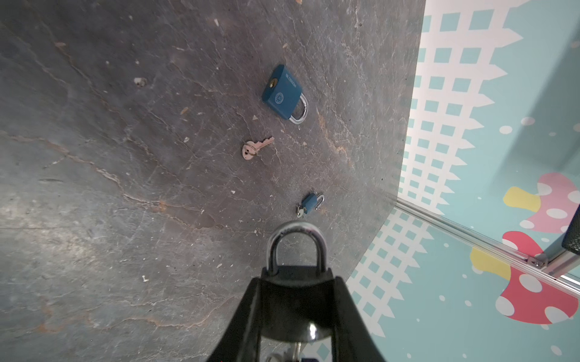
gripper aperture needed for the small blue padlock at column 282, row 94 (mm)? 39 millimeters
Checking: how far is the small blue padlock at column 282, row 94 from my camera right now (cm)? 20.2 centimeters
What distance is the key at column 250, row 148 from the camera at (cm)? 21.1 centimeters
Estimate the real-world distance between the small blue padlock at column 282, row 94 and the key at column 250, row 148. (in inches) 2.4 inches
